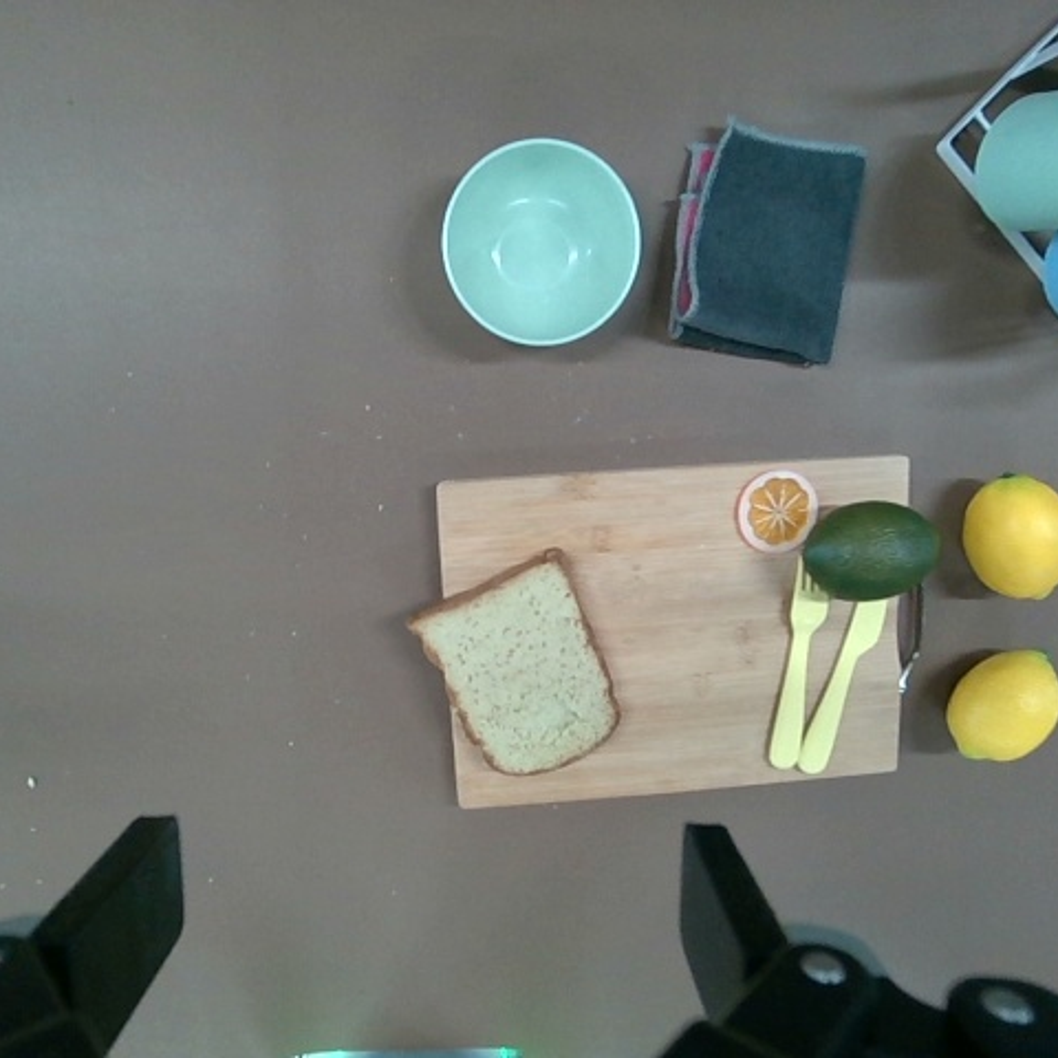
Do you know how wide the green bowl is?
Maybe 0.119 m.
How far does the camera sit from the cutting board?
About 0.598 m from the camera.
